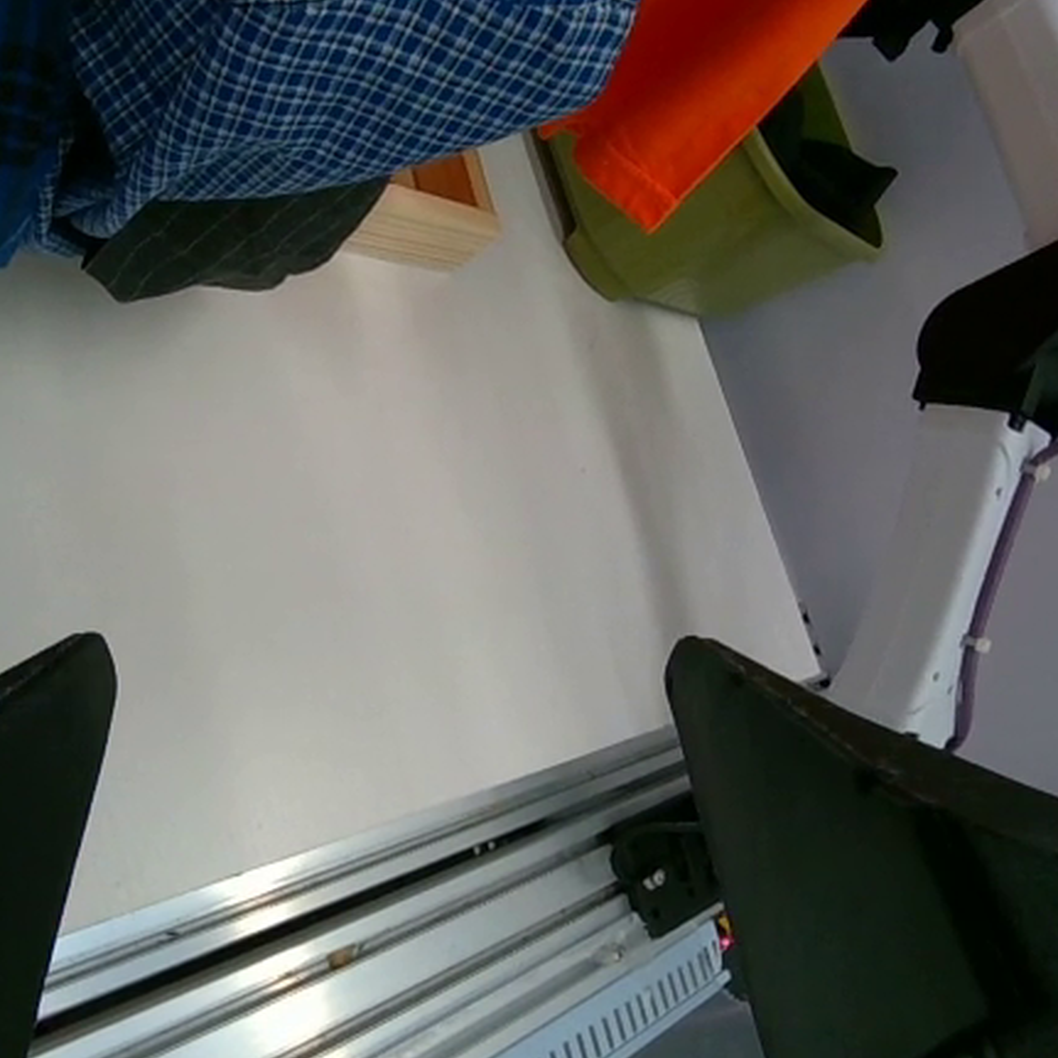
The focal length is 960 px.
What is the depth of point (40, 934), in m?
0.119
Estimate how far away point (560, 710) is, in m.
0.592
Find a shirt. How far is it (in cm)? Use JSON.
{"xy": [244, 72], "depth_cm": 22.9}
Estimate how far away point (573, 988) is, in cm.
52.5
